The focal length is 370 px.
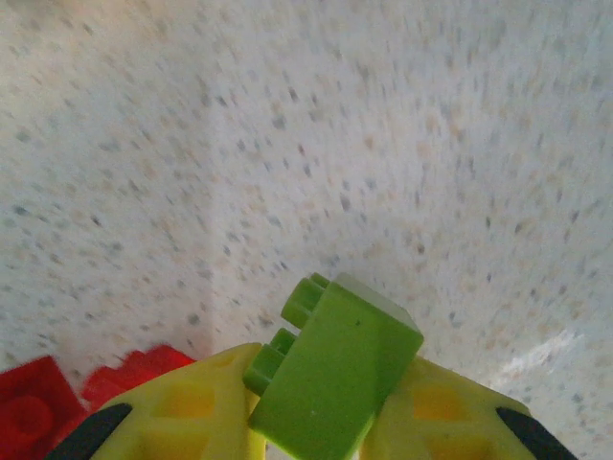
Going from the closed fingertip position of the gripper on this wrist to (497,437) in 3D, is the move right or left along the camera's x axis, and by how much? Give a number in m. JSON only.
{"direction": "right", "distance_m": 0.027}

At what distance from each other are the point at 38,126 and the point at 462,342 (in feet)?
0.529

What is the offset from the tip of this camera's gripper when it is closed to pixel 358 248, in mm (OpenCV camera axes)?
(15, -28, 25)

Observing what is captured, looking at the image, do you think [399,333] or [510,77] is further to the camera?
[510,77]

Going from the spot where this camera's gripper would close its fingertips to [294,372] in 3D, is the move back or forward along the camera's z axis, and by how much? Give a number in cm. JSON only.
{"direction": "back", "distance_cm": 2.7}

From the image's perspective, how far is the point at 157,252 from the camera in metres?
0.125

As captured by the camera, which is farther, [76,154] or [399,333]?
[76,154]

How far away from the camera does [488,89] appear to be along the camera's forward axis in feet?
0.380

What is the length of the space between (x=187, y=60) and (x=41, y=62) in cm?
5.5

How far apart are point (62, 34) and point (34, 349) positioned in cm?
11.2

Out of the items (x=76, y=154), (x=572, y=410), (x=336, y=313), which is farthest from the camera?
(x=76, y=154)

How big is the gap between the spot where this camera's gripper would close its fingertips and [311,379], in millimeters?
28

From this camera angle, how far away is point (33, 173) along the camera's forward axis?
0.431 feet

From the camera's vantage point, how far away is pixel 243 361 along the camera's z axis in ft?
0.262

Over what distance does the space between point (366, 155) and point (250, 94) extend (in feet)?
0.143

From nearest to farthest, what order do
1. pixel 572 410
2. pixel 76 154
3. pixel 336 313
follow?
pixel 336 313
pixel 572 410
pixel 76 154

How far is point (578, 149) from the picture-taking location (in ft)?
0.369

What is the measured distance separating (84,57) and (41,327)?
0.096 metres

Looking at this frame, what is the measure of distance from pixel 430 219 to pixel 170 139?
90 mm

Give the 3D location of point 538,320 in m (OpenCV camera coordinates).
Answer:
(0.070, 0.028, 0.112)

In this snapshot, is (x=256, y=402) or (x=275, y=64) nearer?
(x=256, y=402)

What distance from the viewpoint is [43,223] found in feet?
0.427

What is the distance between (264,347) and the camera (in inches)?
2.94

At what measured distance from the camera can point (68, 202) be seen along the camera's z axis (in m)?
0.129

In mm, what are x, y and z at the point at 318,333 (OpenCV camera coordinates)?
(2, 18, 66)

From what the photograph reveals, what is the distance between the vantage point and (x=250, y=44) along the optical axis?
0.125m

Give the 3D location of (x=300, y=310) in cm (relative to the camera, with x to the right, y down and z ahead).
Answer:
(-0.1, 1.5, 7.0)
